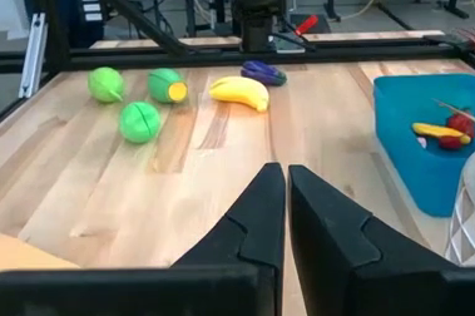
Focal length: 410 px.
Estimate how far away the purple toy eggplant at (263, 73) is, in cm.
67.4
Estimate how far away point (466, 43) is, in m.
0.776
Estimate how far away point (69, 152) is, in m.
0.490
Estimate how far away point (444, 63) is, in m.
0.734
